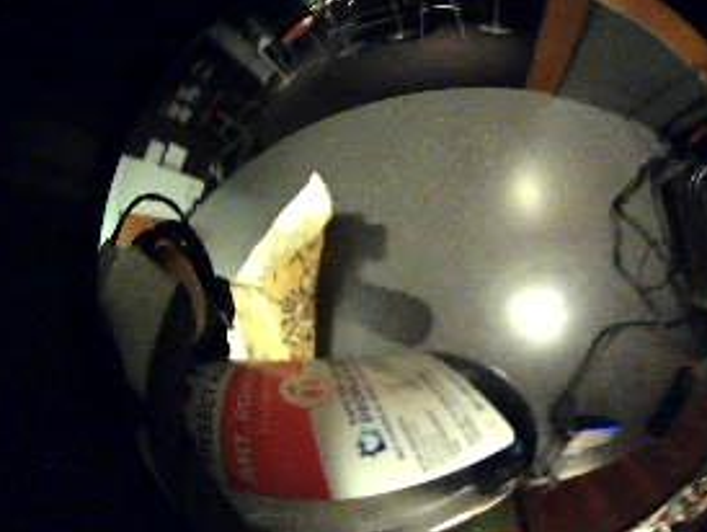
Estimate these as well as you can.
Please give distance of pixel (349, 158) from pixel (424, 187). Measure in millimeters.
The vector from pixel (349, 158) to pixel (424, 187) has a length of 129 mm.
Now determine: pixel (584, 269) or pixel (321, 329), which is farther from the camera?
Between pixel (584, 269) and pixel (321, 329), the object deeper in the scene is pixel (321, 329).
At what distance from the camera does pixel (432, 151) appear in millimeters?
The camera is separated from pixel (432, 151) by 200 mm.
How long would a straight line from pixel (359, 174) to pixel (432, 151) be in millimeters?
The straight-line distance between pixel (359, 174) and pixel (432, 151) is 99 mm.
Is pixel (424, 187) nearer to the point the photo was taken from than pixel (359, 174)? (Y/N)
Y
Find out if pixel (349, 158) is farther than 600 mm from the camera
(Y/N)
N
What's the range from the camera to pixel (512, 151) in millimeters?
The camera is separated from pixel (512, 151) by 147 mm.
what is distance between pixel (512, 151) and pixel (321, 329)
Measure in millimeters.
distance from pixel (512, 151) to pixel (321, 329) is roughly 320 mm
